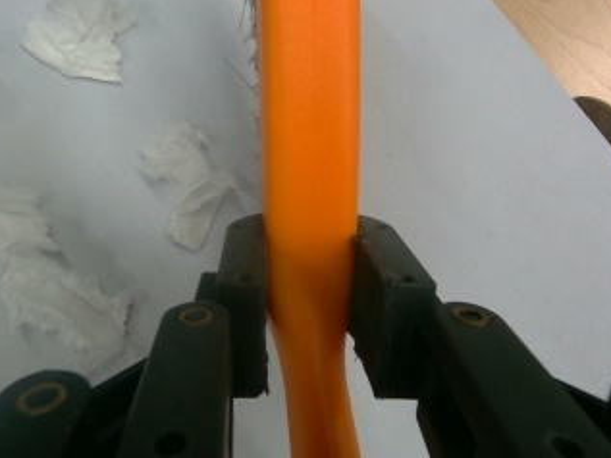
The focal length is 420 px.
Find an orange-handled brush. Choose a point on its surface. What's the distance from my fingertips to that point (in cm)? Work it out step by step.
Where the fingertips would meet: at (302, 251), depth ≈ 11.2 cm
Orange-handled brush: at (307, 25), depth ≈ 8.4 cm
Ahead = object depth - fingertip depth = 8.4 - 11.2 = -2.8 cm
Right of the fingertips ≈ -0.1 cm
Down from the fingertips ≈ -4.7 cm
Straight-line distance = √(ahead² + right² + down²) = √((-2.8)² + (-0.1)² + (-4.7)²) = 5.5 cm
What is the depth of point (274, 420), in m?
0.168
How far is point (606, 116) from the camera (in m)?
0.233
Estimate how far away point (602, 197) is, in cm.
20.3
